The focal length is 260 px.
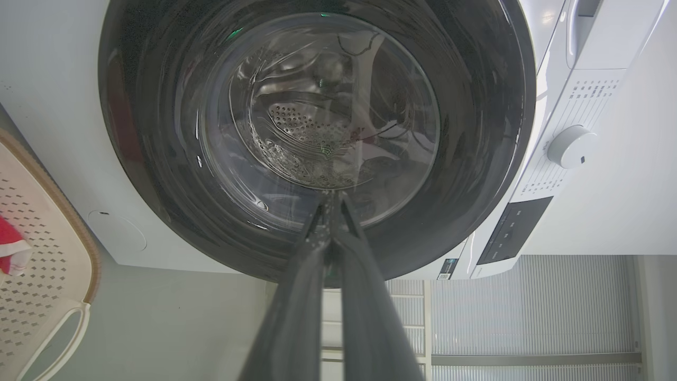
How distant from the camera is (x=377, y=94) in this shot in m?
0.338

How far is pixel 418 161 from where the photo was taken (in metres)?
0.356

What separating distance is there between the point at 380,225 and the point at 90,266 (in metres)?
0.440

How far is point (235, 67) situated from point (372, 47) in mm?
163

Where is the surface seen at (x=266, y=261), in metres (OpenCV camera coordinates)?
(-0.118, 0.128, 0.421)

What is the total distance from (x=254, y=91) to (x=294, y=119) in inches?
2.60

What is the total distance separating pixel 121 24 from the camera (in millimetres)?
250

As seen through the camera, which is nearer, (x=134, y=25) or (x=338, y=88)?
(x=134, y=25)

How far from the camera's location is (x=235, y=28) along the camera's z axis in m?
0.270

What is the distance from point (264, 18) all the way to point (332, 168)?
22.2cm

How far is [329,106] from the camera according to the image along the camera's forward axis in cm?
36.5

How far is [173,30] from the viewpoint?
256 millimetres

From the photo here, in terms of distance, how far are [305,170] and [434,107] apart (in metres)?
0.215

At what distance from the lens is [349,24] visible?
0.273 metres

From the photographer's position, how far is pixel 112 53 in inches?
10.43

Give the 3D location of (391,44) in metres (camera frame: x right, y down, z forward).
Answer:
(0.056, -0.147, 0.277)

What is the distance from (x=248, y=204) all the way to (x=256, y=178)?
43mm

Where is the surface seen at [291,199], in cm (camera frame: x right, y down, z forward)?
(-7.8, 2.9, 43.4)

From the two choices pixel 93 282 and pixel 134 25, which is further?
pixel 93 282

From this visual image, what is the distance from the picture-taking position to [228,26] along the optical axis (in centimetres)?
26.6

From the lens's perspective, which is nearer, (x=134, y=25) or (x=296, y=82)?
(x=134, y=25)
